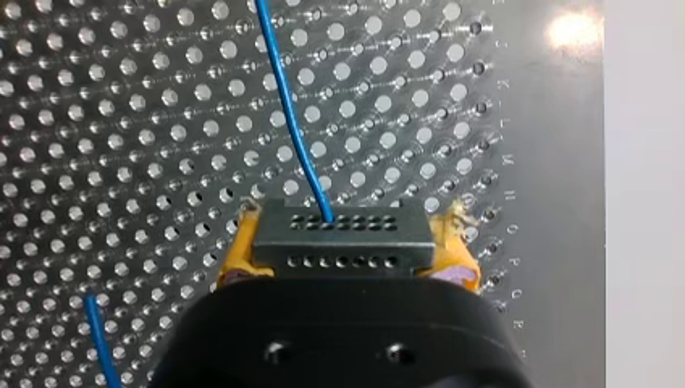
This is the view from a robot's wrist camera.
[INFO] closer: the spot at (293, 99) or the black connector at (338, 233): The black connector at (338, 233)
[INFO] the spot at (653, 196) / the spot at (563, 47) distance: 100 mm
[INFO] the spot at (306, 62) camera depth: 262 mm
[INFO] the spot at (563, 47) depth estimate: 246 mm
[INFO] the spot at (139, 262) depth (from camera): 310 mm
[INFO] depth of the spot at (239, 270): 119 mm
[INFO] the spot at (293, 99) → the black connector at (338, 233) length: 164 mm
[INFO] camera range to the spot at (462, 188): 272 mm
